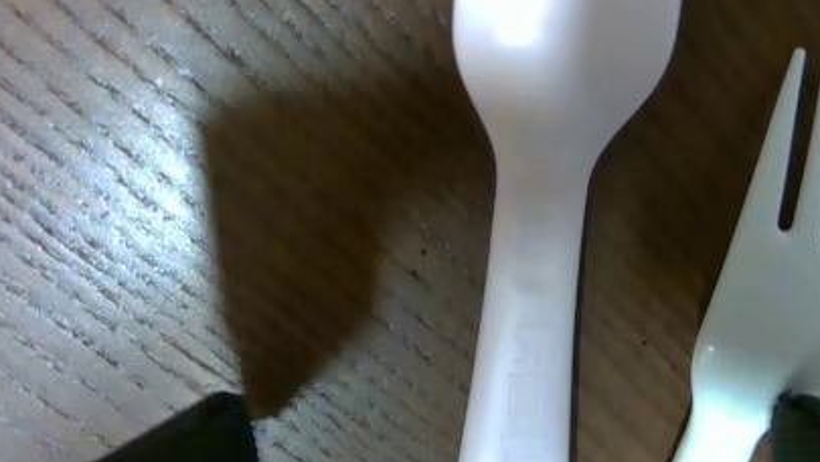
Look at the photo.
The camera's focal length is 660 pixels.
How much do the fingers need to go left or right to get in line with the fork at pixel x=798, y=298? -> 4.7 centimetres right
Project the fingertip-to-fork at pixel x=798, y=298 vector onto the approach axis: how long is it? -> about 1.3 centimetres
